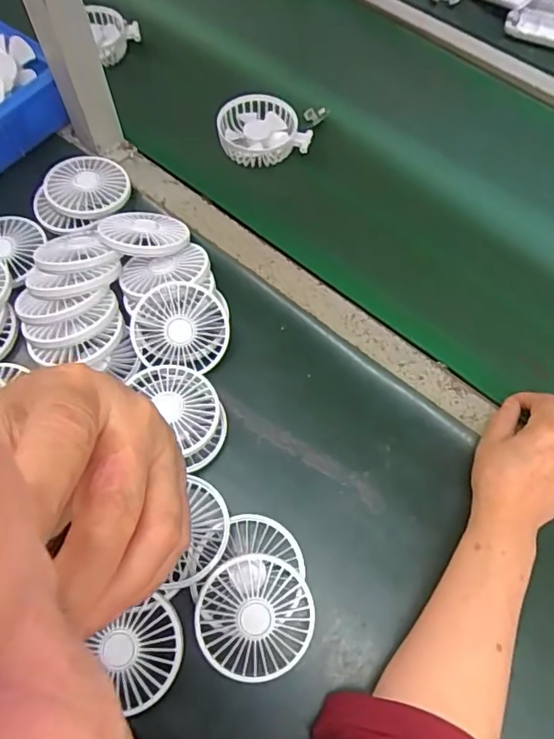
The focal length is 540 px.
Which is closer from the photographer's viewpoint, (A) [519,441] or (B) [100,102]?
(A) [519,441]

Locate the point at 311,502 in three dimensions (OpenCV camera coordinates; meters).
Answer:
(0.029, 0.113, 0.457)

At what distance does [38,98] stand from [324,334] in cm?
42.4

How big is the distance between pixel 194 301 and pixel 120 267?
3.45 inches

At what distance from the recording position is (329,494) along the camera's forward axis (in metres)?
0.46

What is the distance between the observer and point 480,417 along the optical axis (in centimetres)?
48.7

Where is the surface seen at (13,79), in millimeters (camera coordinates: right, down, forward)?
(-300, -330, 611)

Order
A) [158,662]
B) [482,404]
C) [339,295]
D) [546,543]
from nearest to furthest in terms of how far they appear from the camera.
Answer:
1. [158,662]
2. [546,543]
3. [482,404]
4. [339,295]

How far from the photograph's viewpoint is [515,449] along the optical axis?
0.42 meters

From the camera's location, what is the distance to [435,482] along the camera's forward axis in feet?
1.49

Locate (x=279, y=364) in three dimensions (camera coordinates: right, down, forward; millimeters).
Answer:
(3, -5, 517)

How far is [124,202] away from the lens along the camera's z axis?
1.920 ft

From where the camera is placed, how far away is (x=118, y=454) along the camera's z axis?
0.604ft

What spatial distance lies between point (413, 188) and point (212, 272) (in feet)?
0.89

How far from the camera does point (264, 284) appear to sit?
546 millimetres

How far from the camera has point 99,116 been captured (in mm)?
595

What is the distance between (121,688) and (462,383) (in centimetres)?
37.5

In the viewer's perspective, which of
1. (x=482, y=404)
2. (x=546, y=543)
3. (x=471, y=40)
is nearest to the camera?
(x=546, y=543)

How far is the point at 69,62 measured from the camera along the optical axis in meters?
0.55

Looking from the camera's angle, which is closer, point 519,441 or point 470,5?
point 519,441

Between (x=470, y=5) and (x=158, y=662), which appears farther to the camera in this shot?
(x=470, y=5)

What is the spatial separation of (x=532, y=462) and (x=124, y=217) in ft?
1.47

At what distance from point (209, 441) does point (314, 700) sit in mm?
214
